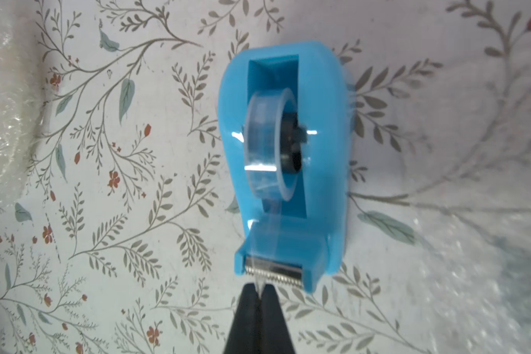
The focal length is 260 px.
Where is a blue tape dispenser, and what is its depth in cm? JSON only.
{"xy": [283, 96], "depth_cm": 9.9}
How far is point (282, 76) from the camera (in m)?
0.111
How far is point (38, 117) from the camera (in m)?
0.228
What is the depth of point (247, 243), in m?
0.117
